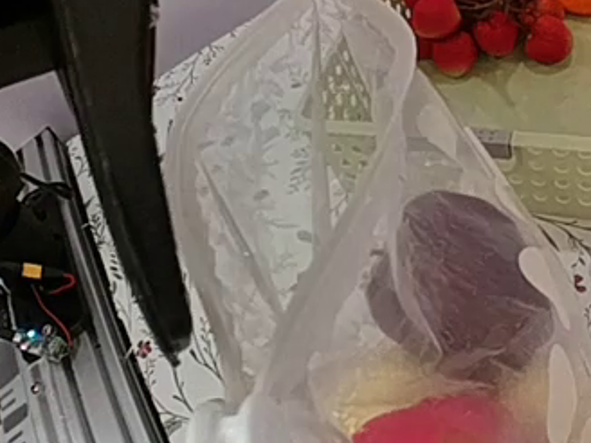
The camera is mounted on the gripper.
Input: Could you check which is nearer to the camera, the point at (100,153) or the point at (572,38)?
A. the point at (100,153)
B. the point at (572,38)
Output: A
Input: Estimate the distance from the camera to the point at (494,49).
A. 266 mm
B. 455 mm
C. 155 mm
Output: B
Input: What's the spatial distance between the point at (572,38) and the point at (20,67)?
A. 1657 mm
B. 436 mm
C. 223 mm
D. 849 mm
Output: B
